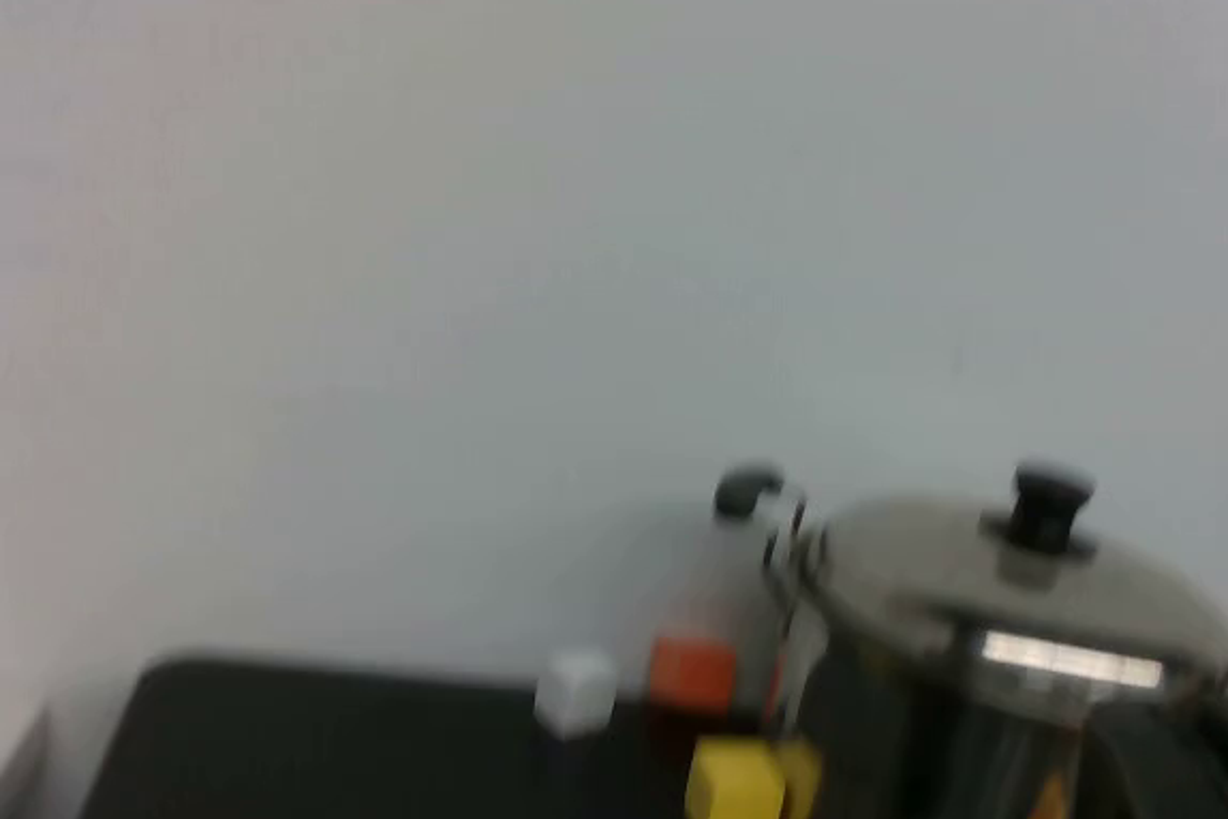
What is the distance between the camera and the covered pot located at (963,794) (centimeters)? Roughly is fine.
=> 57
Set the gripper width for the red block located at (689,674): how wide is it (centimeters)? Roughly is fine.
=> 5
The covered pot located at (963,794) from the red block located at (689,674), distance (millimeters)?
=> 226
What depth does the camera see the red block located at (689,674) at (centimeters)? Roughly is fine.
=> 76
